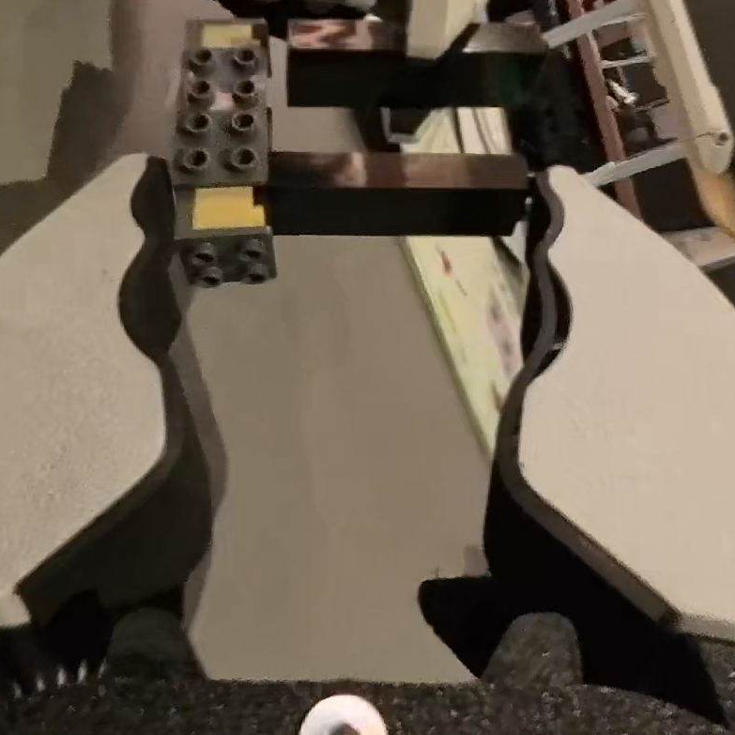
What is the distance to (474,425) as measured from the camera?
1.356 ft

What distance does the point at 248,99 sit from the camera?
0.420 ft

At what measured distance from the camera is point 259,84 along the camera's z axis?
0.130 m

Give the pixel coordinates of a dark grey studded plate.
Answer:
(225, 121)

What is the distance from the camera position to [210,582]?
0.186 meters

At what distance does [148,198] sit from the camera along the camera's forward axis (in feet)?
0.363

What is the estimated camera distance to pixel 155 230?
0.110 meters
